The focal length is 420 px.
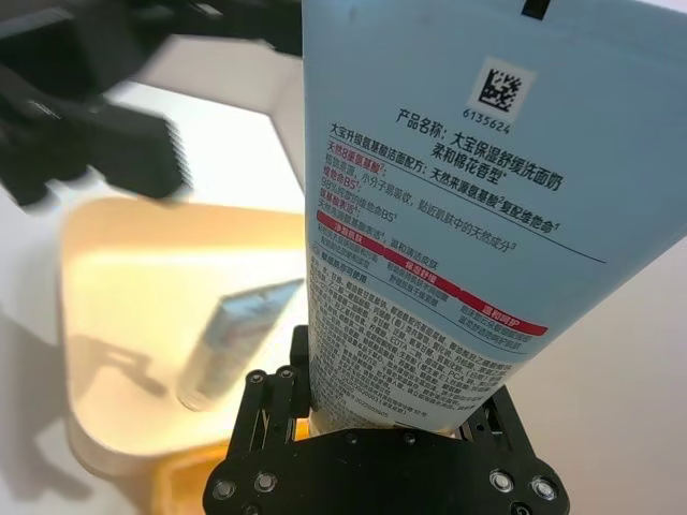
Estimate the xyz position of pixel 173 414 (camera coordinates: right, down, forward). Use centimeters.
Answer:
(-15.6, 14.2, 37.9)

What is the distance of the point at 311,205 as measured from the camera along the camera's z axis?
94 mm

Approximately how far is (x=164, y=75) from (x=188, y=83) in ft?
0.124

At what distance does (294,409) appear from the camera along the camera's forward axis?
0.142m

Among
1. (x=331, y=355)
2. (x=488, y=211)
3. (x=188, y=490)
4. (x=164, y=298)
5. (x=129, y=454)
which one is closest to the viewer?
(x=488, y=211)

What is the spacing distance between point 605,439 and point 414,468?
308mm

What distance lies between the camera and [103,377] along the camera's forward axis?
37.2cm

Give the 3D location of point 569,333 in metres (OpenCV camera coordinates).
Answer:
(0.192, 0.065, 0.359)

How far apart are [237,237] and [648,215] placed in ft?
1.608

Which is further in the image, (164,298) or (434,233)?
(164,298)

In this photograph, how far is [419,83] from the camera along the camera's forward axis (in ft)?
0.219

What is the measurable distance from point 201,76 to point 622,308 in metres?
0.667

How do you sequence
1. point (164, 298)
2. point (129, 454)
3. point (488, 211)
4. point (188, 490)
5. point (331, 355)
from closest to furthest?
1. point (488, 211)
2. point (331, 355)
3. point (129, 454)
4. point (188, 490)
5. point (164, 298)

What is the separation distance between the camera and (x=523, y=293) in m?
0.078

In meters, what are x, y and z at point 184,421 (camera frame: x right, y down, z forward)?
(-0.146, 0.148, 0.380)

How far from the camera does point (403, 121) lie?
71 mm

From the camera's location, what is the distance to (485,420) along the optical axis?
5.33 inches

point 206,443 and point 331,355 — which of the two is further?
point 206,443

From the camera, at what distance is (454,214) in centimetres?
7.6

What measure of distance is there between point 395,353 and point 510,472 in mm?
46

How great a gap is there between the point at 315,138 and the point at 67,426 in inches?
14.47

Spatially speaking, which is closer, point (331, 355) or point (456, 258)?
point (456, 258)

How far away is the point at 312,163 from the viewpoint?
8.7 cm
